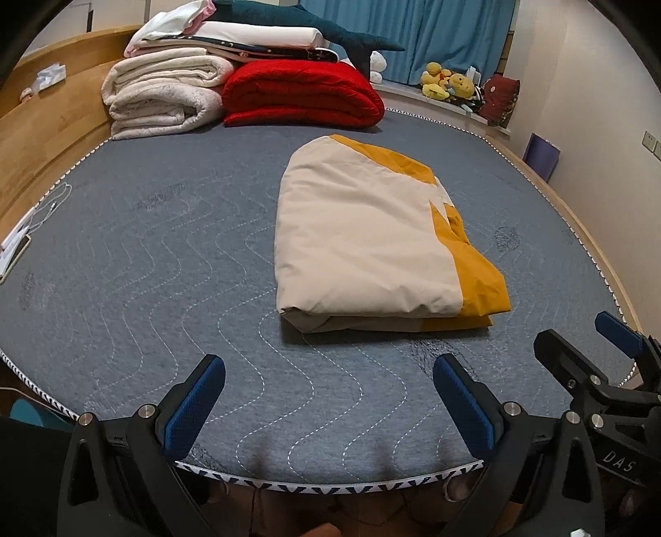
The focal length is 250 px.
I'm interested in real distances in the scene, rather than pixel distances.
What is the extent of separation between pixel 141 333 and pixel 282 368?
0.22m

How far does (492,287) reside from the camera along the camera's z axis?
28.6 cm

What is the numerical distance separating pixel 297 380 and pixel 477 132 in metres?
1.63

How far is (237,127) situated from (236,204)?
511mm

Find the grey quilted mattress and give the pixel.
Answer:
[145,268]

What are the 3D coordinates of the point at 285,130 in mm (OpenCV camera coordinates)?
(-156, -517, 768)

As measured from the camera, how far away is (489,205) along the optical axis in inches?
26.01

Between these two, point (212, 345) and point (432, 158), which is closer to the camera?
point (212, 345)

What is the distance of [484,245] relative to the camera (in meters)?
0.53

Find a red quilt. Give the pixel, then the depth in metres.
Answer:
(302, 94), 0.702 metres

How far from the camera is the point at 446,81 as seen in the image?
1.03 metres

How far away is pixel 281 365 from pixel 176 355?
5.90 inches

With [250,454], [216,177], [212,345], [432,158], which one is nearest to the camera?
[250,454]

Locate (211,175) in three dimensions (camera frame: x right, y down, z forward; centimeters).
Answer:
(-30.1, -26.1, 55.5)

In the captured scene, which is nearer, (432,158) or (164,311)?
(164,311)

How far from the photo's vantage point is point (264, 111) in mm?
752

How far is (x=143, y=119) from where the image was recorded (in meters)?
0.67

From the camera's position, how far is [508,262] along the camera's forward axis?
50.7 cm

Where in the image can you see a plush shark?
[303,15]

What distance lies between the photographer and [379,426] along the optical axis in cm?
23.6
